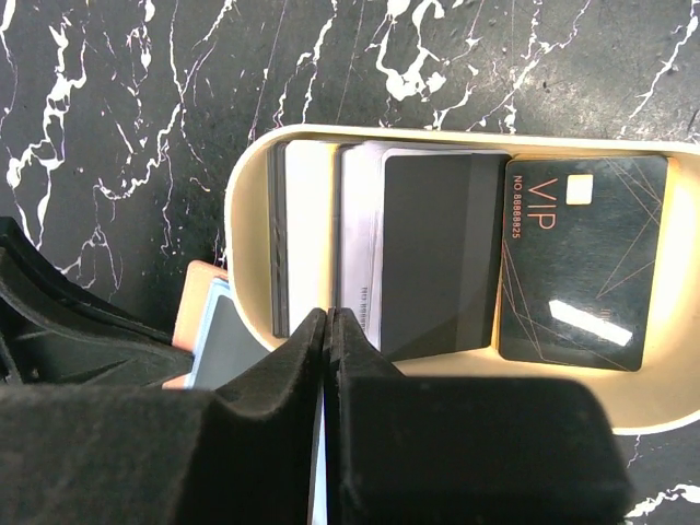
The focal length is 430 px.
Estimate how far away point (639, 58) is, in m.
0.154
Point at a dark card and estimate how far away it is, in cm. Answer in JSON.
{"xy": [582, 216], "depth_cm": 14.5}
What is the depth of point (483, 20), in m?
0.166
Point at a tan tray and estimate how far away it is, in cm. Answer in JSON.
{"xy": [650, 399], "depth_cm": 14.3}
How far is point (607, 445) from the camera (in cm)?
3.2
